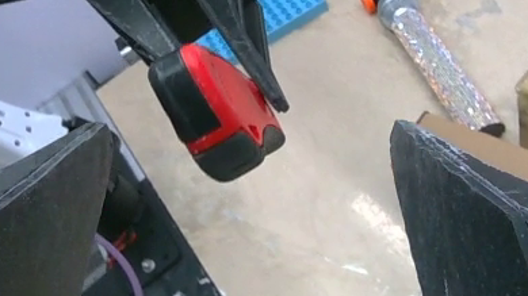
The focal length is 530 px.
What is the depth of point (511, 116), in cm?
54.3
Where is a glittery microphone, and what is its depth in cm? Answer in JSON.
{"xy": [456, 92], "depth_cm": 54.4}
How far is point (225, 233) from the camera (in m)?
0.578
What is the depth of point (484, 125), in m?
0.507
